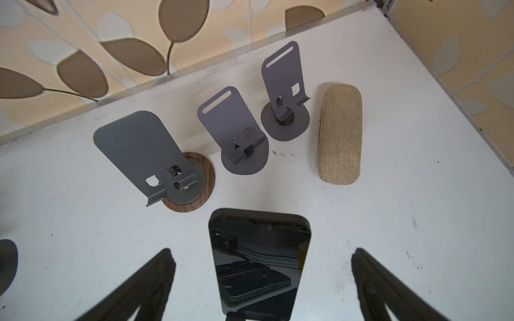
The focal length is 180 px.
Measured at the fingertips, my distance to the dark phone @ <245, 285> is 8.7 centimeters.
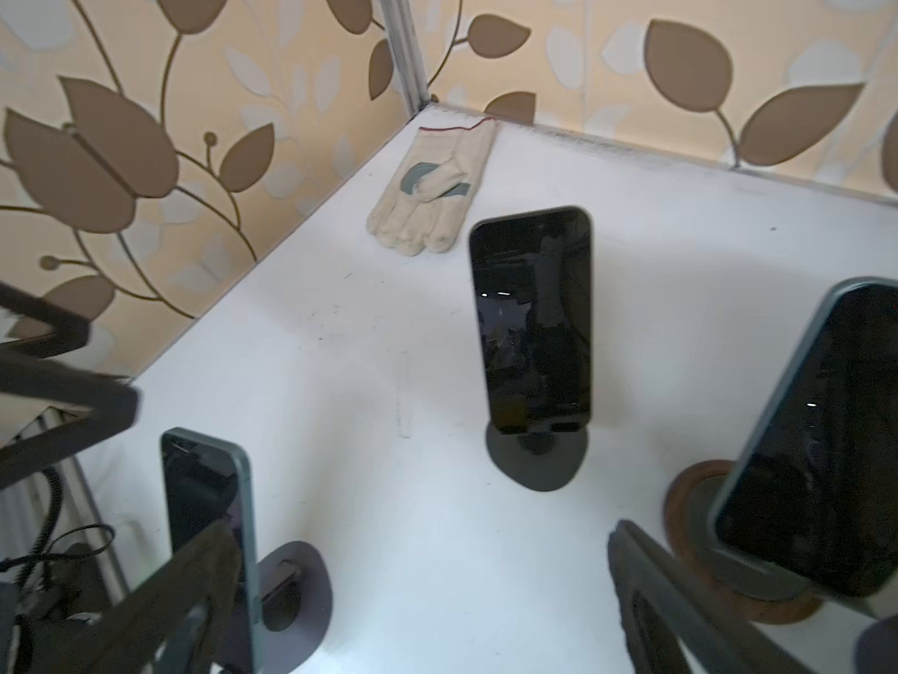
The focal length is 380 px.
Measured at the fingertips, my distance to the phone @ <834, 495> is 21.8 centimeters.
